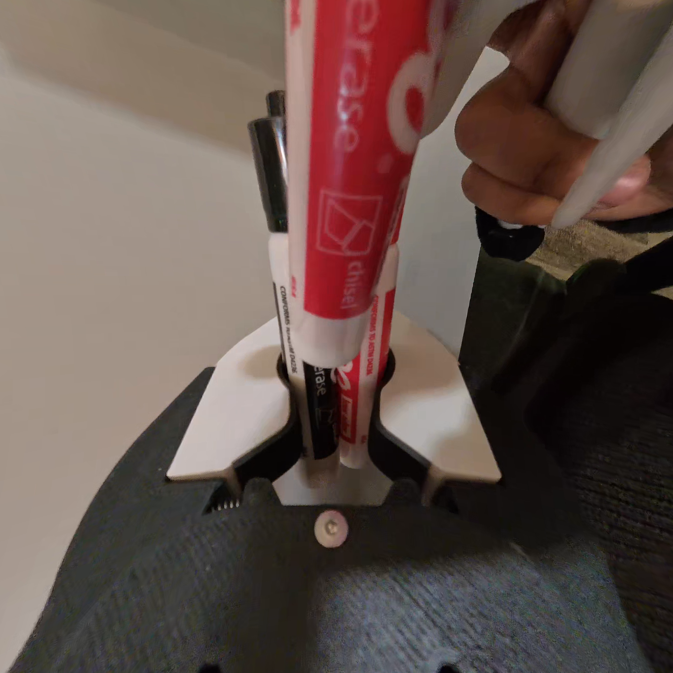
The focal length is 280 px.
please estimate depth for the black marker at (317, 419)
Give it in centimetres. 9.5 centimetres
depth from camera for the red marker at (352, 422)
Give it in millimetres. 97 millimetres
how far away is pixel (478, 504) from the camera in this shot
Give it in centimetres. 5.8 centimetres
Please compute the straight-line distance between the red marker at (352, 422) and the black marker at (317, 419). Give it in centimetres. 1.2 centimetres
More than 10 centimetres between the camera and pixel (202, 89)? Yes
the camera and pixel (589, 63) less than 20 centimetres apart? Yes
